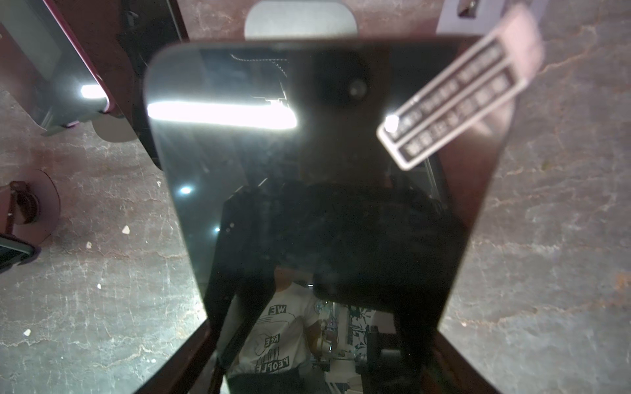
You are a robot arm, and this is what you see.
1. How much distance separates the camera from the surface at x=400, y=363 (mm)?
70 mm
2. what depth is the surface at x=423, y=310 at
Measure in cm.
6.0 cm
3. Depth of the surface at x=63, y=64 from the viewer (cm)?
17.4 cm
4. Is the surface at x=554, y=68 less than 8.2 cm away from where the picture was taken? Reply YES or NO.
NO
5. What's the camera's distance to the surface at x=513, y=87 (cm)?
3.7 cm
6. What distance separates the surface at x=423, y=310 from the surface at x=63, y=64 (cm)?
28.1 cm
